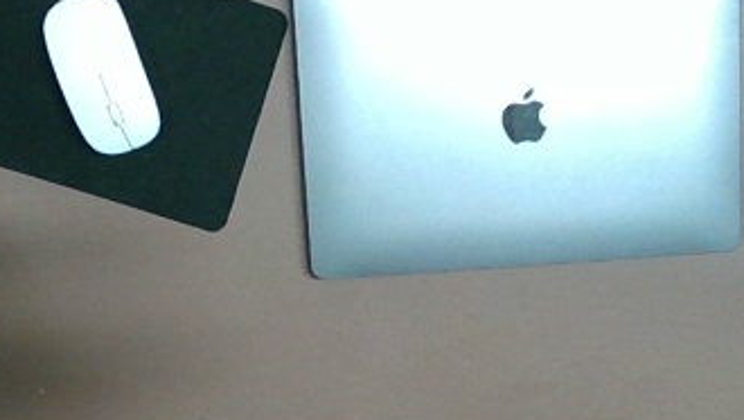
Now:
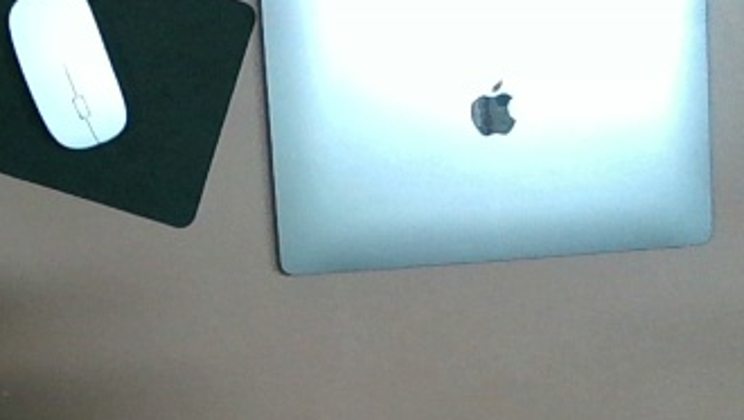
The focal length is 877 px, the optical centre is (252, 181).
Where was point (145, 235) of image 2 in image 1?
[178, 239]
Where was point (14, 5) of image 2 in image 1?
[48, 12]
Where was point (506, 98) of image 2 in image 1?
[537, 105]
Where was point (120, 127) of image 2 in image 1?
[154, 133]
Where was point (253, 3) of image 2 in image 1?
[285, 10]
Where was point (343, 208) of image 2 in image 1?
[374, 214]
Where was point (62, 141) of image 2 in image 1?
[96, 147]
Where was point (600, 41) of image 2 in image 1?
[632, 48]
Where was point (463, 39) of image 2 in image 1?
[494, 46]
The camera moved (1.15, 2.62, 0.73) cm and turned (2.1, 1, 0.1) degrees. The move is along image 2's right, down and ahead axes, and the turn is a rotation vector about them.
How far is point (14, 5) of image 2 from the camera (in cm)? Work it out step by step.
Match in image 1: (48, 12)
Lens distortion: small
Corrected for the turn = (48, 12) rotated by (-2.1, -1, -0.1) degrees = (33, 45)
Shift in y = 45 - 5 = 40 px
Pixels from centre = 45 - 181 = -136 px
Depth = (focal length * move down - pixels from centre * move ahead) / shift = (877 * 2.62 - (-136) * 0.73) / 40 = (2297.74 - (-99.28)) / 40 = 2397.02 / 40 = 59.9 cm
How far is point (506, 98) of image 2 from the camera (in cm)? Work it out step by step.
Match in image 1: (537, 105)
Lens distortion: small
Corrected for the turn = (537, 105) rotated by (-2.1, -1, -0.1) degrees = (519, 137)
Shift in y = 137 - 98 = 39 px
Pixels from centre = 137 - 181 = -44 px
Depth = (focal length * move down - pixels from centre * move ahead) / shift = (877 * 2.62 - (-44) * 0.73) / 39 = (2297.74 - (-32.12)) / 39 = 2329.86 / 39 = 59.7 cm
